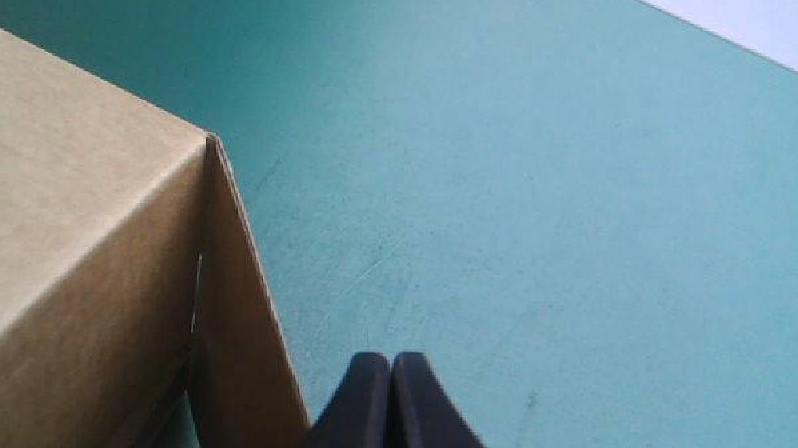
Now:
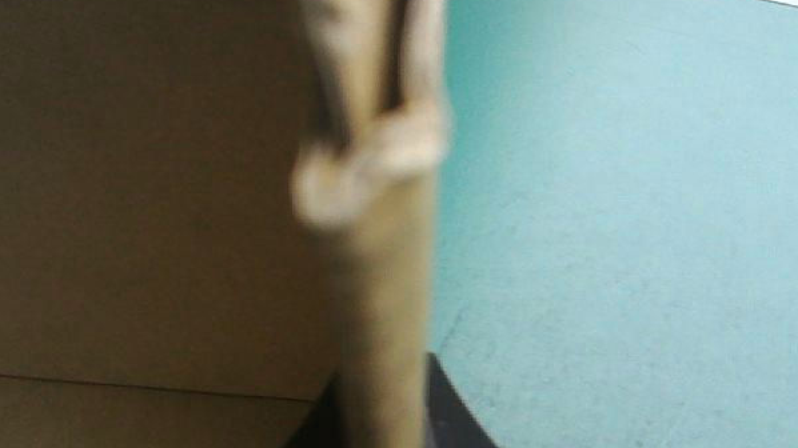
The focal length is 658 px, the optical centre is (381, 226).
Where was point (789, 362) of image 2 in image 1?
[481, 207]
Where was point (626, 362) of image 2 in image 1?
[383, 199]
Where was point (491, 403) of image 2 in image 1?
[292, 217]
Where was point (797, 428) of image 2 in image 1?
[475, 245]
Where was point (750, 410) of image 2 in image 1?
[451, 232]
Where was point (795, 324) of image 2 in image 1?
[492, 186]
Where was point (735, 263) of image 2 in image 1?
[466, 144]
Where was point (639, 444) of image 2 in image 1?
[380, 247]
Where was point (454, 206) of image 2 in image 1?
[285, 82]
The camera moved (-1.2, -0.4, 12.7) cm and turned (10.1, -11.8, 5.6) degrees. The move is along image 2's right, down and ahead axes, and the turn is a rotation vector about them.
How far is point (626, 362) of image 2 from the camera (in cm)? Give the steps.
In image 1: (383, 199)
Lens distortion: small
With the camera's turn undone = (383, 199) rotated by (-10.1, 11.8, -5.6) degrees = (524, 310)
Parallax in x = 524 − 626 = -102 px
Pixels from centre = 524 − 381 = 143 px
Depth = (focal length × move right − pixels from centre × move ahead) / parallax = (658 × (-1.2) − 143 × 12.7) / (-102) = (-789.6 − 1816.1) / (-102) = -2605.7 / (-102) = 25.5 cm
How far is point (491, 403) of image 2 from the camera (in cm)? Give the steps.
In image 1: (292, 217)
Lens distortion: small
With the camera's turn undone = (292, 217) rotated by (-10.1, 11.8, -5.6) degrees = (433, 336)
Parallax in y = 336 − 403 = -67 px
Pixels from centre = 336 − 226 = 110 px
Depth = (focal length × move down − pixels from centre × move ahead) / parallax = (658 × (-0.4) − 110 × 12.7) / (-67) = (-263.2 − 1397) / (-67) = -1660.2 / (-67) = 24.8 cm
